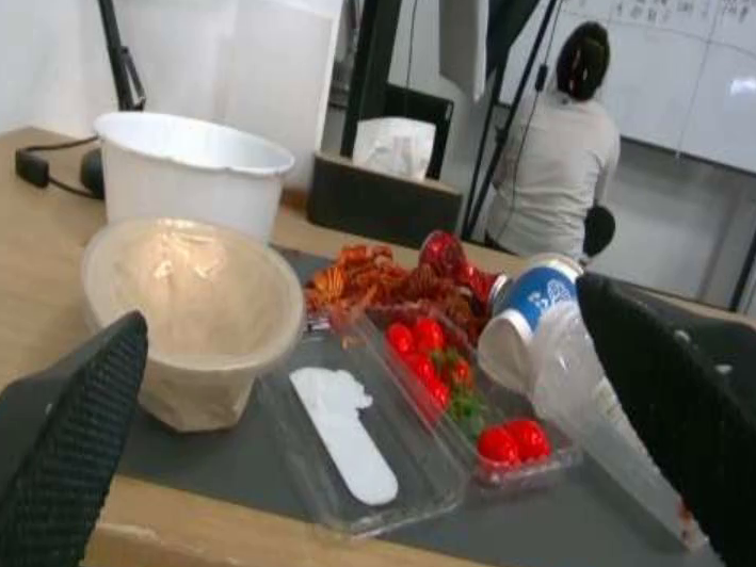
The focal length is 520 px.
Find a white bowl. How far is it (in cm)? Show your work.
Location: (174, 166)
Edge pixels: (102, 163), (281, 186)
Span in the image = sqrt((281 - 102)^2 + (186 - 163)^2) = 180 px
Actual span ≈ 18.1 cm
Distance = focal length * actual span / span in the image = 520 * 18.1 / 180 = 52.3 cm
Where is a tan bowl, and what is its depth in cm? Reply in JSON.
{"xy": [220, 300], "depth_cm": 41.4}
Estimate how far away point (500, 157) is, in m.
2.187
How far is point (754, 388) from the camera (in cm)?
7.4
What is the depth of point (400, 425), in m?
0.375
